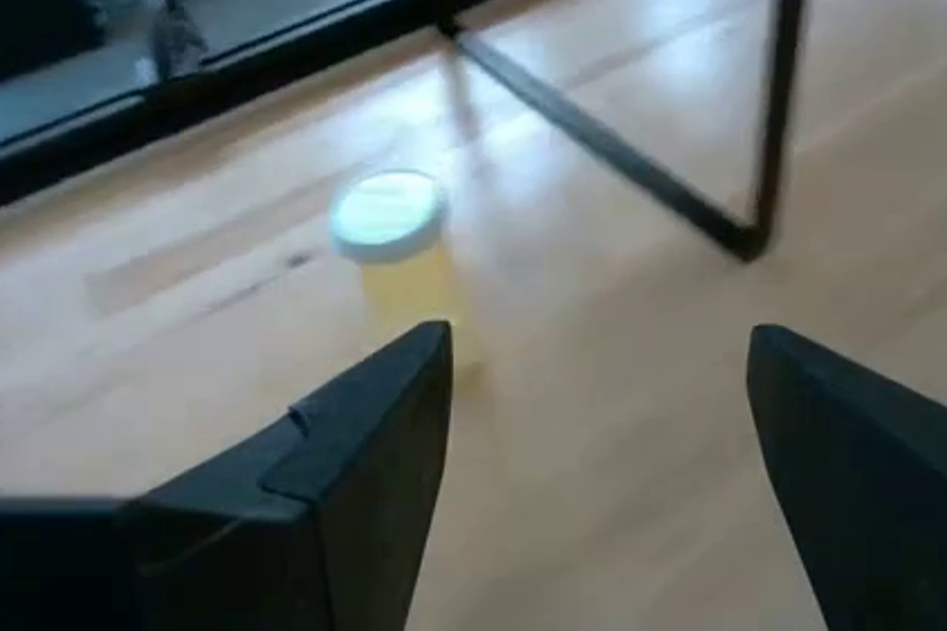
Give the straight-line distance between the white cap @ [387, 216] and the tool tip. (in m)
From the fingertips, the distance to the white cap @ [387, 216] comes to 0.078 m.
